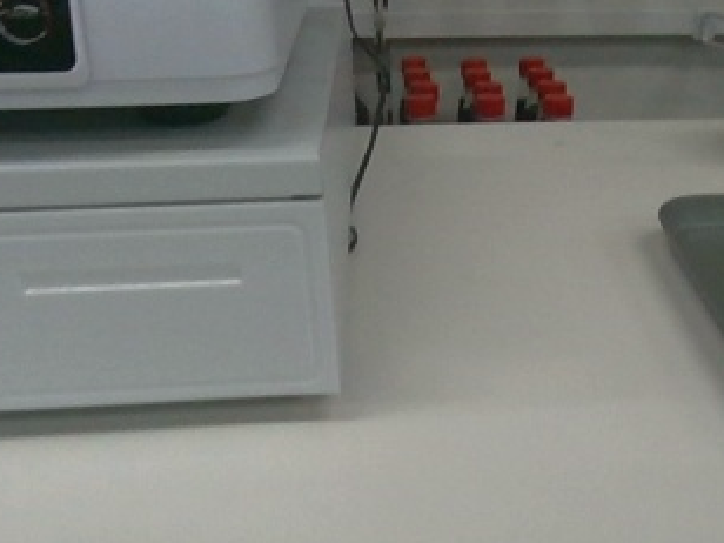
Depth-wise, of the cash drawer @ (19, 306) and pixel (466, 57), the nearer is the cash drawer @ (19, 306).
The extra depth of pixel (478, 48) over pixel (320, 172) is 881 millimetres.
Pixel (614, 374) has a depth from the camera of 413 millimetres.
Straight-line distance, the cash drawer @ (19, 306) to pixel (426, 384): 165 millimetres.
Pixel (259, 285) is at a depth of 363 millimetres.
